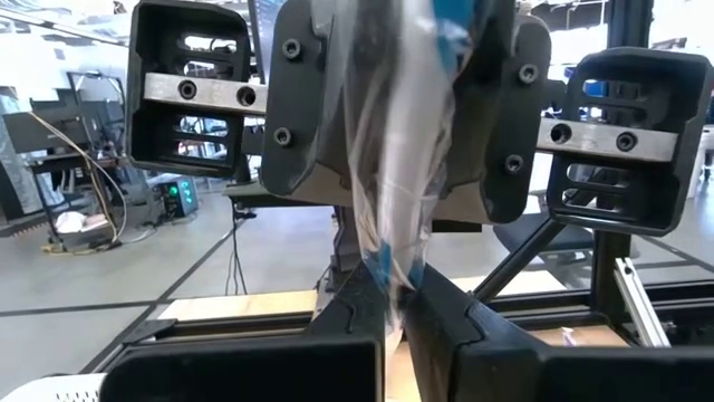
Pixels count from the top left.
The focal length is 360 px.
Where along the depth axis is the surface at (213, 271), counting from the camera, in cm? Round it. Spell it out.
Two hundred eighty-seven centimetres.
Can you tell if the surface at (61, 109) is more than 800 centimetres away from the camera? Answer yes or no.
No.
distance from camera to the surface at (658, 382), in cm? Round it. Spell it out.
Four centimetres.
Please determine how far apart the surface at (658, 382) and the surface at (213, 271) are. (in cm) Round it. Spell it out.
Three hundred twelve centimetres.
